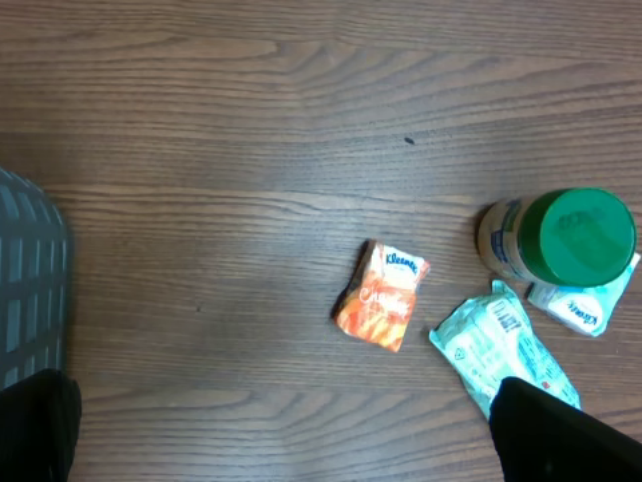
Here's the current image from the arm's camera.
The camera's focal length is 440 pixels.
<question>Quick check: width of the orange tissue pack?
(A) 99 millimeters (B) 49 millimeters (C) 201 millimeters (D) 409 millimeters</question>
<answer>(B) 49 millimeters</answer>
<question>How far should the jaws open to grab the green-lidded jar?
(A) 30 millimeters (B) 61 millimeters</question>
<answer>(B) 61 millimeters</answer>
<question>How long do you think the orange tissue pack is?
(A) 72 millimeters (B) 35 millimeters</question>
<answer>(A) 72 millimeters</answer>
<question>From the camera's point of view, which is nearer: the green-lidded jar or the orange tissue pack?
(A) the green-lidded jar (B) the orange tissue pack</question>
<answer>(A) the green-lidded jar</answer>
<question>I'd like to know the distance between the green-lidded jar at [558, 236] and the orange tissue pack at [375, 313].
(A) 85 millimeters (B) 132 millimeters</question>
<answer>(B) 132 millimeters</answer>
